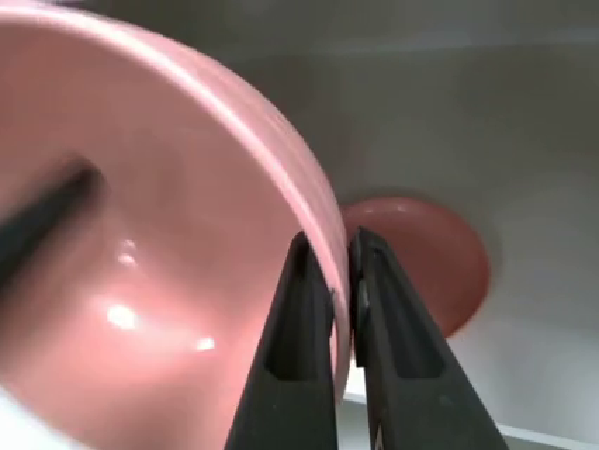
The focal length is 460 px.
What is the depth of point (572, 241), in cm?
36.9
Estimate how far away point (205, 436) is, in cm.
15.4
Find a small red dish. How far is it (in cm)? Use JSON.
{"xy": [432, 239], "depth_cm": 39.0}
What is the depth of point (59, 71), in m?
0.13
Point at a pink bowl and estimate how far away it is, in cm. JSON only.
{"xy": [23, 85], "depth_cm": 12.9}
